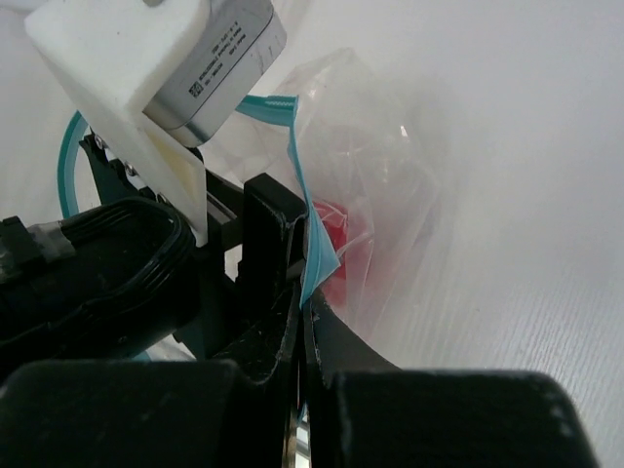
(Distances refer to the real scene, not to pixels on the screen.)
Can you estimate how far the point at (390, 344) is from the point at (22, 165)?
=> 49.1 cm
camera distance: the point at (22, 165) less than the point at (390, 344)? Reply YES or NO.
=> NO
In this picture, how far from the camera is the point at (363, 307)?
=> 30.1 cm
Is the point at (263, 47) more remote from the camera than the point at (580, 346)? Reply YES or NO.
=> NO
